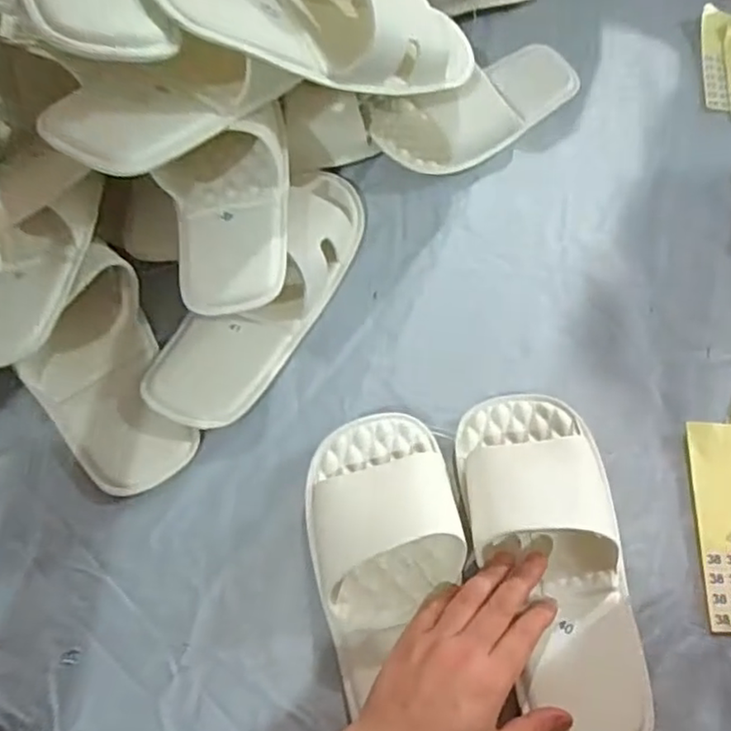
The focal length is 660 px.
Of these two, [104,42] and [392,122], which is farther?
[392,122]

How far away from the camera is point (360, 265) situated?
1.970 feet

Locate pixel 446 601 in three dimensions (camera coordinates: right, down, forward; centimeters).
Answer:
(5.2, 15.3, 41.1)

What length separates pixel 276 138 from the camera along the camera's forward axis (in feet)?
1.820

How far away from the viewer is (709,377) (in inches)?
20.14

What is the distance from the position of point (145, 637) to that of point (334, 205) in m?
0.386

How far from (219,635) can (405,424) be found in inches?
7.83

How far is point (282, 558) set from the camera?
1.567 ft

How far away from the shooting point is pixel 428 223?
0.624 m

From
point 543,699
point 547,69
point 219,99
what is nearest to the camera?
point 543,699

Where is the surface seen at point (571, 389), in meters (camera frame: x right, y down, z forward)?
(0.169, 0.020, 0.526)

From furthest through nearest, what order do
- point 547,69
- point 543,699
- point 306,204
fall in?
point 547,69 → point 306,204 → point 543,699

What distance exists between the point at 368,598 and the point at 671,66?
64.0 cm

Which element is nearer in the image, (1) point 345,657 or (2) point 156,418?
(1) point 345,657

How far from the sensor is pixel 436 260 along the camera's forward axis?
1.974 ft

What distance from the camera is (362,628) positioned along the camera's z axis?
439 mm

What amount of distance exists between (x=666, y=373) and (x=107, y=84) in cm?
46.4

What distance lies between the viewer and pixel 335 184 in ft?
2.122

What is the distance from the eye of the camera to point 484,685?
1.195ft

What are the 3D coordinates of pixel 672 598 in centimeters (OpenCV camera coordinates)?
(21.5, 16.3, 42.5)

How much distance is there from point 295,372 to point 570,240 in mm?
273

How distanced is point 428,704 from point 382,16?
18.65 inches
